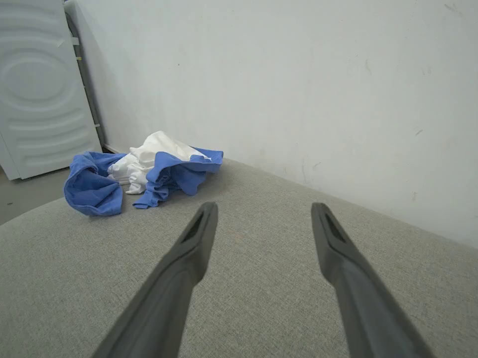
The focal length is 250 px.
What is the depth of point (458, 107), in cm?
39.1
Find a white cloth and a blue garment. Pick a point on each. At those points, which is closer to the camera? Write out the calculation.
White cloth: pixel (128, 170), depth: about 44.4 cm
Blue garment: pixel (93, 193), depth: about 39.8 cm
Depths: 39.8 < 44.4
Closer: blue garment
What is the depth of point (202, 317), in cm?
22.8
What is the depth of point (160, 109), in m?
1.00
